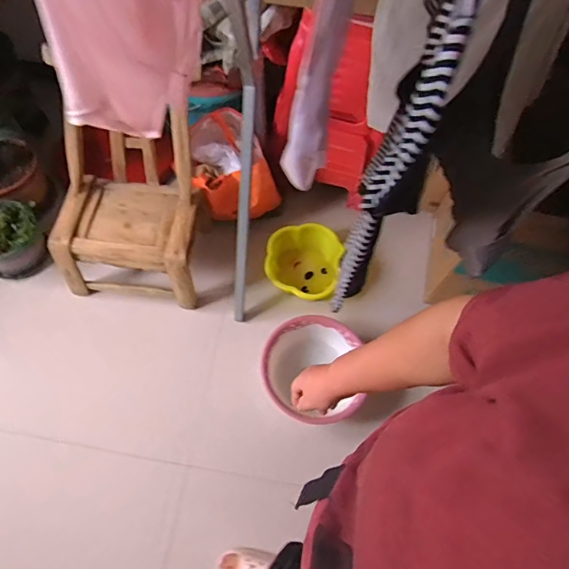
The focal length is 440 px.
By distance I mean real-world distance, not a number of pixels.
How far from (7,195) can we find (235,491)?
3.720ft

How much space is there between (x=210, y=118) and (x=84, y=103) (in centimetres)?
83.7

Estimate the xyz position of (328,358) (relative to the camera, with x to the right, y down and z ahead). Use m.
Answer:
(0.131, 0.222, 1.340)

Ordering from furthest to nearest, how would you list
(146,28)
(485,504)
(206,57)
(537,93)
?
(206,57) → (146,28) → (537,93) → (485,504)

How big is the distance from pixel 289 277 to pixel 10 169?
3.091 feet

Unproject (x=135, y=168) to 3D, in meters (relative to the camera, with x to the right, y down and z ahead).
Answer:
(-0.435, -0.339, 1.266)

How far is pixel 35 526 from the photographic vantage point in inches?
46.52

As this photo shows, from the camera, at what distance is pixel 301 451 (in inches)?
49.21

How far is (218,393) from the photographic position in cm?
134.4

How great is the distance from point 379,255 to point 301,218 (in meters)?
0.31

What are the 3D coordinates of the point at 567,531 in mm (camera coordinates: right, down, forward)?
(122, 107, 197)

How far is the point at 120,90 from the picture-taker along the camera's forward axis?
0.59 m

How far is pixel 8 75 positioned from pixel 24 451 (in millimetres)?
1167

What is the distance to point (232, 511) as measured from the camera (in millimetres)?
1182

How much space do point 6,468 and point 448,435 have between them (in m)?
1.34

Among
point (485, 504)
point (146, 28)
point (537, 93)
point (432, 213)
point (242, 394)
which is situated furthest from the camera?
point (432, 213)

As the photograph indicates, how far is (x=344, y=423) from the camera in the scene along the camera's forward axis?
1.21m

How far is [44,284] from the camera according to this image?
1.48 metres

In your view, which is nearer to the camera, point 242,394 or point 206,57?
point 206,57

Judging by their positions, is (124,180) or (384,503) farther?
(124,180)

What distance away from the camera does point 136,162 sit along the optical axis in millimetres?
1254

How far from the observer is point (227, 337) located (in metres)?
1.35

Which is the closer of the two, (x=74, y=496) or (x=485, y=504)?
(x=485, y=504)
